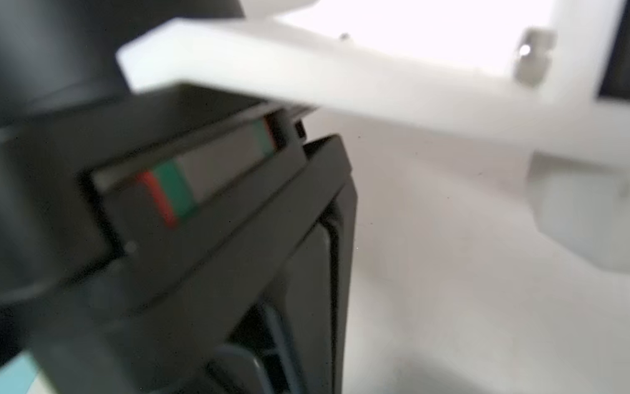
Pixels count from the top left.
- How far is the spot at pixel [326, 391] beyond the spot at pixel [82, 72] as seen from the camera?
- 2.6 centimetres
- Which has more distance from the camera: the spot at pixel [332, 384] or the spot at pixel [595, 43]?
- the spot at pixel [332, 384]
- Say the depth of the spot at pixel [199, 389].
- 10.3 centimetres
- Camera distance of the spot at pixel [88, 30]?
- 6.5 centimetres
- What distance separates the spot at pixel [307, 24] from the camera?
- 7.0 centimetres
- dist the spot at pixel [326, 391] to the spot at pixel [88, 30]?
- 7.7 centimetres
